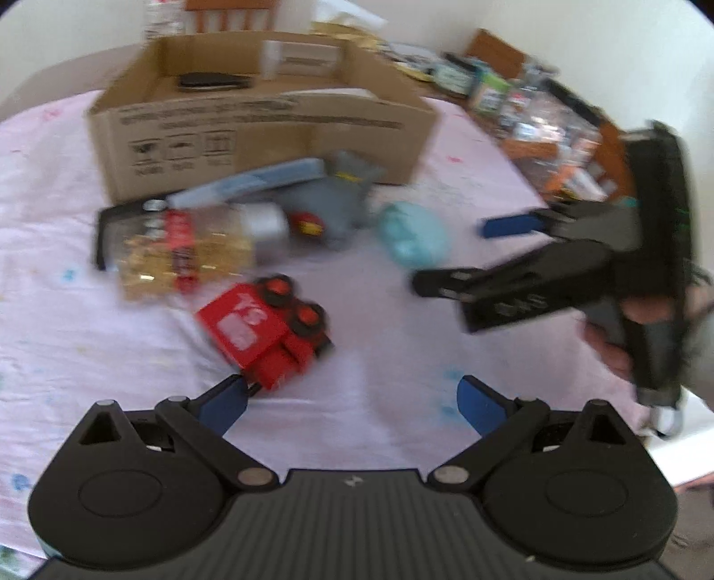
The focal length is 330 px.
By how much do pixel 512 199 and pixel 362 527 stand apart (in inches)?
14.39

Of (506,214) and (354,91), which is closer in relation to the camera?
(354,91)

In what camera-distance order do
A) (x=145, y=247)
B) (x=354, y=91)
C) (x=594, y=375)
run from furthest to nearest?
(x=354, y=91), (x=594, y=375), (x=145, y=247)

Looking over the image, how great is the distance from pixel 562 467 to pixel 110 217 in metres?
0.254

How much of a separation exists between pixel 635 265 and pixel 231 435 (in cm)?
20.6

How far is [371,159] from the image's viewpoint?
234mm

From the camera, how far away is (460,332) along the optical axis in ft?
0.678

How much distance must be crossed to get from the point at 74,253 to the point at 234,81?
24.7 cm

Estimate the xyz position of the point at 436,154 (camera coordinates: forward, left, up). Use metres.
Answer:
(0.334, -0.092, 0.160)

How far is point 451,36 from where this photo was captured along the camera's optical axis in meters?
1.136

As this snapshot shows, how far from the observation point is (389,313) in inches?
7.85

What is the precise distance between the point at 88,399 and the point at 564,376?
0.306m

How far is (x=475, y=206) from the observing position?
0.969ft

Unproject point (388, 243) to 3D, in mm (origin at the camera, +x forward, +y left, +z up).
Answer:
(213, -23, 36)

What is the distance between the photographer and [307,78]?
34.2 centimetres

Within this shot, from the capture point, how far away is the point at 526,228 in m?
0.238

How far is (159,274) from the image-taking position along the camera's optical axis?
0.453ft

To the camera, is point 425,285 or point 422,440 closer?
point 422,440

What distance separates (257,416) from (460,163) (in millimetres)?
331

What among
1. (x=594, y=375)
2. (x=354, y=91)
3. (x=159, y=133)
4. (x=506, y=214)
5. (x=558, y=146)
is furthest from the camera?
(x=558, y=146)

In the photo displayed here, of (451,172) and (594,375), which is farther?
(451,172)

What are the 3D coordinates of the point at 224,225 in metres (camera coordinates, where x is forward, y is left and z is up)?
(0.151, 0.063, 0.037)

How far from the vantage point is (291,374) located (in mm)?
162
